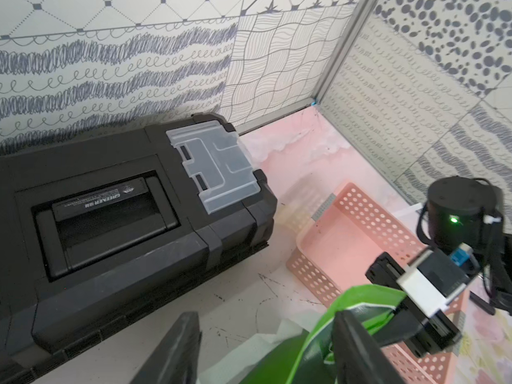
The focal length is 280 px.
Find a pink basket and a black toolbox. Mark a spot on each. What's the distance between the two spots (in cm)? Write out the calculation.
Pink basket: pixel (354, 231), depth ≈ 61.5 cm
Black toolbox: pixel (94, 254), depth ≈ 26.8 cm
Difference across the image ≈ 36.6 cm
Depth difference = 61.5 - 26.8 = 34.7 cm
Total distance = √(difference across the image² + depth difference²) = √(36.6² + 34.7²) = 50.4 cm
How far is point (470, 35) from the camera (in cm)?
56.6
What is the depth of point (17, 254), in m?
0.25
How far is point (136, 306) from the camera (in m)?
0.31
